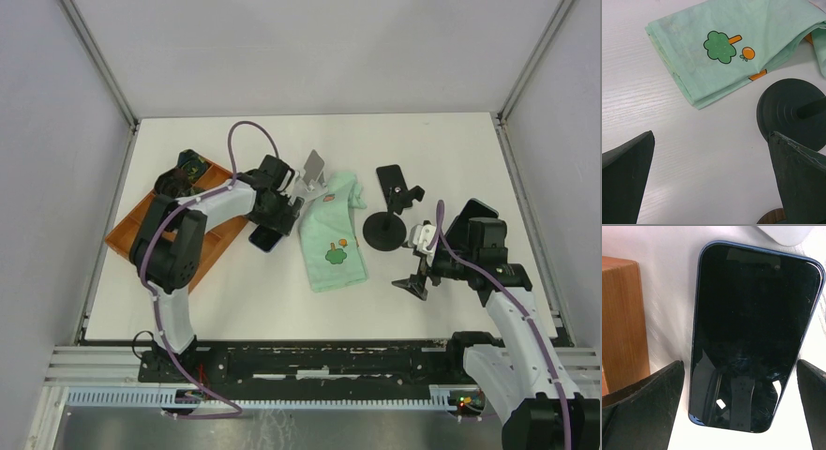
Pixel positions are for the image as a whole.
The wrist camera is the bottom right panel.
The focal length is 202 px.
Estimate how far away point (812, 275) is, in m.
0.110
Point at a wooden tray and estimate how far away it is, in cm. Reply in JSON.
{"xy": [602, 319], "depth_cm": 9.3}
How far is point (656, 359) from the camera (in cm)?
14.9
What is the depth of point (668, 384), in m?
0.115
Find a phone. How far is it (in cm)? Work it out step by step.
Position in the image: (753, 338)
Opposite edges: (693, 329), (800, 348)
Size in the image = √((800 - 693)² + (348 - 329)²) = 109 px
Real size ≈ 7.2 cm
Distance = focal length × real size / size in the image = 202 × 7.2 / 109 = 13.3 cm
